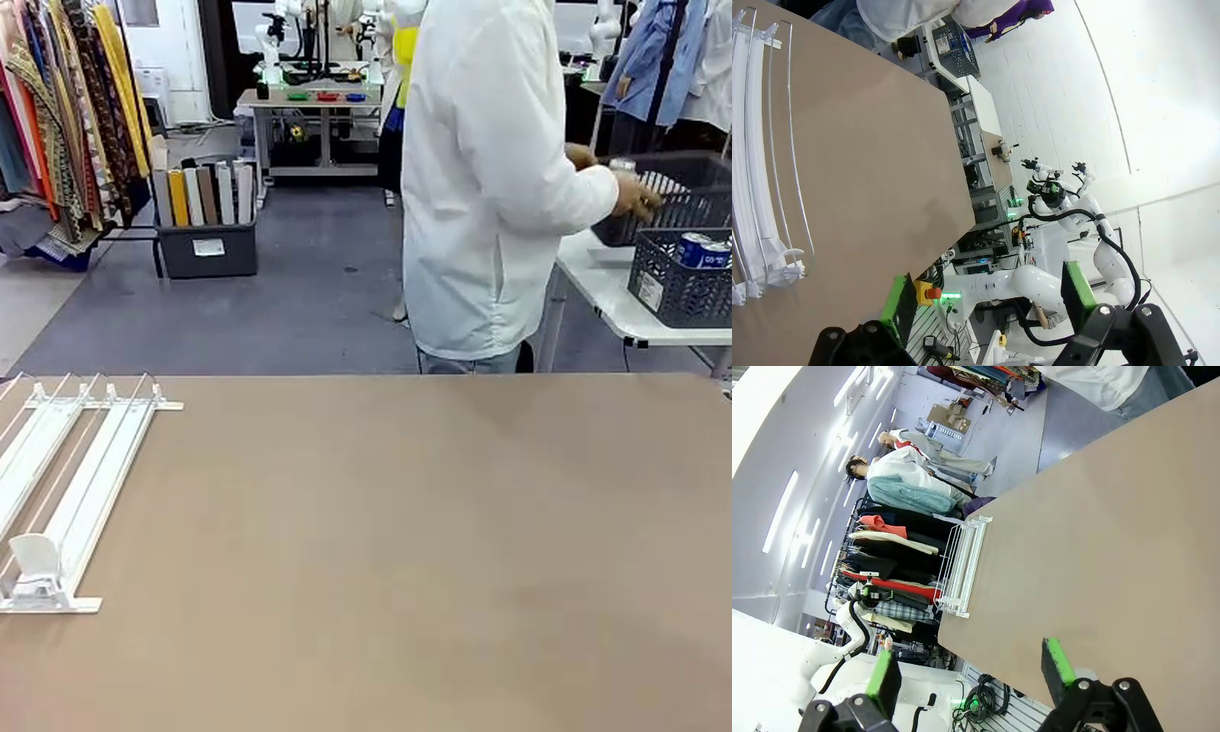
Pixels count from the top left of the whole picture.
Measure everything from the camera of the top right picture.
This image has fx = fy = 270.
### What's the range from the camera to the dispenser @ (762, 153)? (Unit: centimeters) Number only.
29.6

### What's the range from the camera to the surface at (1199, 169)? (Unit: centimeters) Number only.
361.5

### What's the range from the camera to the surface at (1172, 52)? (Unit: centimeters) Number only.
352.4

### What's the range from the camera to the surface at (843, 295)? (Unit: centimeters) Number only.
40.8

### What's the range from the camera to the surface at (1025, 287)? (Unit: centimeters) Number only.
89.0

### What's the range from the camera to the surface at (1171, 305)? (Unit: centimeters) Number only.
297.0

